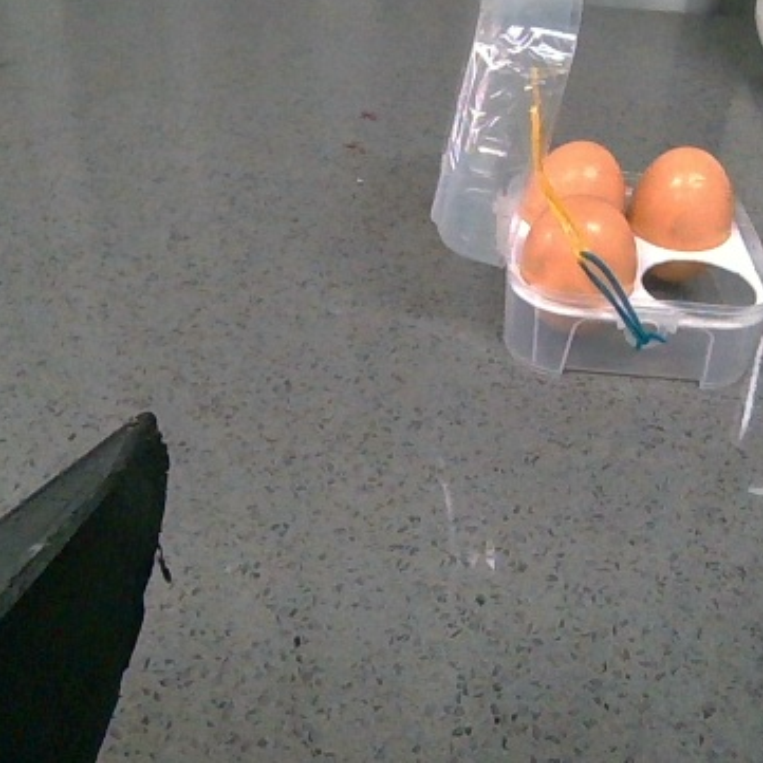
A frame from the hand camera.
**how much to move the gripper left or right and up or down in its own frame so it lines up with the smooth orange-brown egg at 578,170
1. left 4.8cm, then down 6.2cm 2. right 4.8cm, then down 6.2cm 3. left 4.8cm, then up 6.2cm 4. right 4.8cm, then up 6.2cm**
2

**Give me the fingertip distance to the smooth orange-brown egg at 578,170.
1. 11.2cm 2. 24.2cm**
2

